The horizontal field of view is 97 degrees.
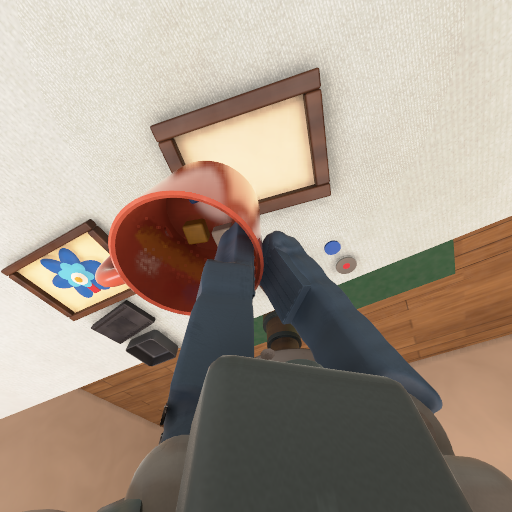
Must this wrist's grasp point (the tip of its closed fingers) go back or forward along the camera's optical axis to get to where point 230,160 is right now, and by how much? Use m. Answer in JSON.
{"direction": "forward", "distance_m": 0.178}

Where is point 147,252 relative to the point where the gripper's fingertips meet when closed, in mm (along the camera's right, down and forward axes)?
(-62, 8, -11)

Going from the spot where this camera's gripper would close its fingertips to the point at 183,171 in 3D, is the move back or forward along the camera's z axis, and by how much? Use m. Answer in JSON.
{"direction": "back", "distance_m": 0.026}

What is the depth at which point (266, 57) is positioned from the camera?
0.889 ft

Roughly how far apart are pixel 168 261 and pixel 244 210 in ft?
0.25

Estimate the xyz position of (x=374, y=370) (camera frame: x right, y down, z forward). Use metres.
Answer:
(0.040, 0.039, 0.077)

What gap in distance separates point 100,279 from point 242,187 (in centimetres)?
9.9

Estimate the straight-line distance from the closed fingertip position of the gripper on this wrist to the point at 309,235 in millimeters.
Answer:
282

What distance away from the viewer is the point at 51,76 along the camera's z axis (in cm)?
27.5

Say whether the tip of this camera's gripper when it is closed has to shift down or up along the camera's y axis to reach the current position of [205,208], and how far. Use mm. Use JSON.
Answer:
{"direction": "up", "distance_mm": 24}

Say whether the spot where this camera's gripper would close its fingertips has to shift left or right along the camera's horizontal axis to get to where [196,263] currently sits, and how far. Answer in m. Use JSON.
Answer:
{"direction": "left", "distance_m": 0.039}

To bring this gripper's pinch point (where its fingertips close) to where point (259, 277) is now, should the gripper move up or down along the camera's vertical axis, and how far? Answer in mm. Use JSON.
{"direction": "down", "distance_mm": 22}

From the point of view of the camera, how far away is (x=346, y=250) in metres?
0.43

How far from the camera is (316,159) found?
31.7 centimetres

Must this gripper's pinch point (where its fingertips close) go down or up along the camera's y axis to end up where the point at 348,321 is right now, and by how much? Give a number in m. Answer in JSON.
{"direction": "down", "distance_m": 0.037}

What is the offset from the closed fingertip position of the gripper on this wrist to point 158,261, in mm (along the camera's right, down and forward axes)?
(-58, 14, -4)

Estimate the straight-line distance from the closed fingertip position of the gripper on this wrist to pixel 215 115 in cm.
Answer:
21.9

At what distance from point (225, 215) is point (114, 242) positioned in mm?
80

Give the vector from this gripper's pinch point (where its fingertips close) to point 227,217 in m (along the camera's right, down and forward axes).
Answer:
(-0.016, -0.018, 0.020)

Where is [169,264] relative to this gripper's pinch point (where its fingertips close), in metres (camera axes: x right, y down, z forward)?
(-0.054, 0.016, 0.003)
